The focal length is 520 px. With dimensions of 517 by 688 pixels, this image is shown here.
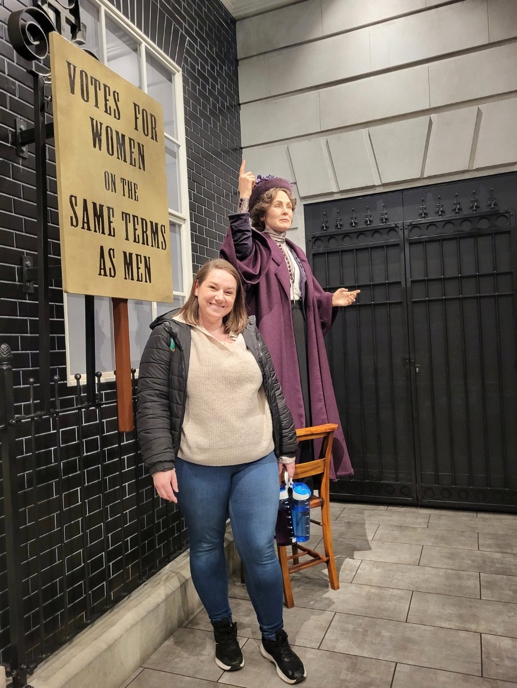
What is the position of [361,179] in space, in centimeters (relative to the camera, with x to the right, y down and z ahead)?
(75, -119, 372)

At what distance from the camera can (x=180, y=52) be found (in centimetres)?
330

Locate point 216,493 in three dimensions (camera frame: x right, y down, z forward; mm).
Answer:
(-142, 510, 1757)

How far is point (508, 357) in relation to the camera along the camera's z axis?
3445 mm

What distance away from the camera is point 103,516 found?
206 centimetres

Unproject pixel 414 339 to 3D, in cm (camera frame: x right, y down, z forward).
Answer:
(110, -3, 364)

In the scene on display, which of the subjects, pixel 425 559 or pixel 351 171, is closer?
pixel 425 559

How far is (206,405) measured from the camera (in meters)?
1.74

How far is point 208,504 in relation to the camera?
1757 millimetres

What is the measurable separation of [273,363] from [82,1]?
198 cm

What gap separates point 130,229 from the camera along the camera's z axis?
1979 mm

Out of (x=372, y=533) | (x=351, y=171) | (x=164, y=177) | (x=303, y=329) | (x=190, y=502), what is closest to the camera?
(x=190, y=502)

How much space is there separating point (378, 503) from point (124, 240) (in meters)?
2.73

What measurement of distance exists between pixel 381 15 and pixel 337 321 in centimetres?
218

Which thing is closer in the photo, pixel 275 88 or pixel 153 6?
pixel 153 6

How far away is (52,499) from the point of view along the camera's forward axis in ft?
6.56

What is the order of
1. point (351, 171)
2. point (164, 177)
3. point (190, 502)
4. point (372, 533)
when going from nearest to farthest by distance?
point (190, 502) → point (164, 177) → point (372, 533) → point (351, 171)

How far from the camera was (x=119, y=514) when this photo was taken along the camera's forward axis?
2410 millimetres

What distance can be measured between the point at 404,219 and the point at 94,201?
2.49 metres

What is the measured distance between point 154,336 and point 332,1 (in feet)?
10.9

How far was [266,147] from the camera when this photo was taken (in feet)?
13.2

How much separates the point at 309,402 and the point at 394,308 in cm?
140

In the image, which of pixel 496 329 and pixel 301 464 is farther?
pixel 496 329
